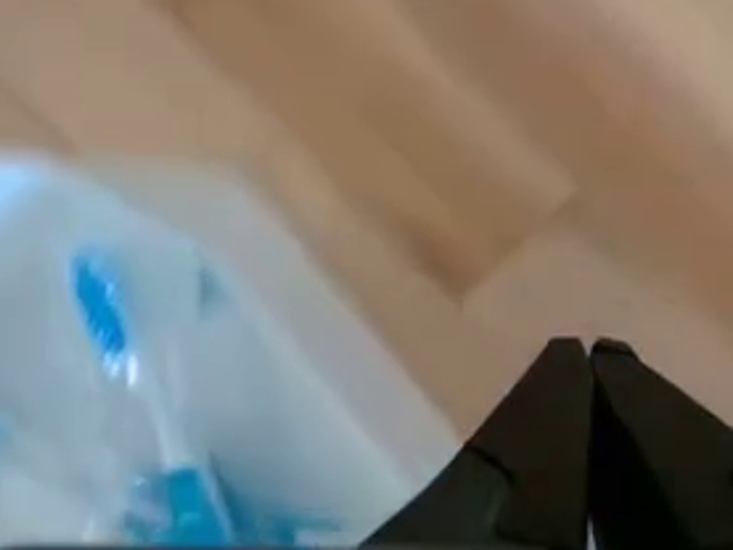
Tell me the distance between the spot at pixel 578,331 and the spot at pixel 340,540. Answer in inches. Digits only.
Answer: 3.5
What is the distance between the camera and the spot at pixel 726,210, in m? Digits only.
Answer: 0.211
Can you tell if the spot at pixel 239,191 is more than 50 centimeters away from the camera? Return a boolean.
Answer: False
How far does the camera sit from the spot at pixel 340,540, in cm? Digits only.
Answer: 24.9
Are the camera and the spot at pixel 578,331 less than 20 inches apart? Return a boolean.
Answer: True
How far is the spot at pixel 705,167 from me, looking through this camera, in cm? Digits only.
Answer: 20.9
